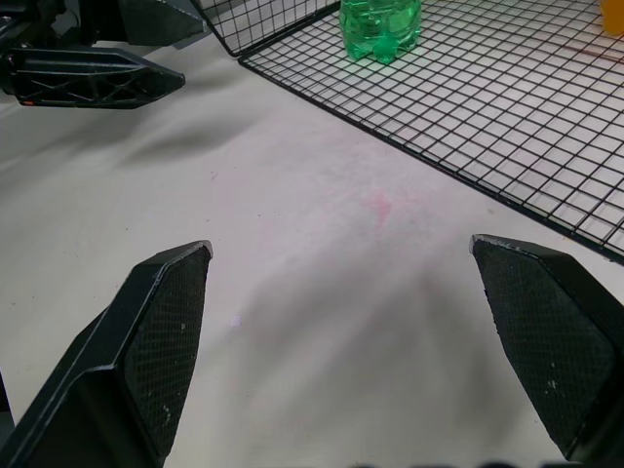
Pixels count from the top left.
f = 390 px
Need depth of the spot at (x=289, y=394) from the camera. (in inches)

5.7 in

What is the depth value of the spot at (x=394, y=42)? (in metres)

0.280 m

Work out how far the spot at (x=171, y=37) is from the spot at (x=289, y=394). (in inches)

8.5 in

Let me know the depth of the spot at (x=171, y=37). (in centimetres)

23.6 cm

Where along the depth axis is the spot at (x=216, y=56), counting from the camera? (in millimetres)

341 mm

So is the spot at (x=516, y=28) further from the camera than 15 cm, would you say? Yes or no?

yes

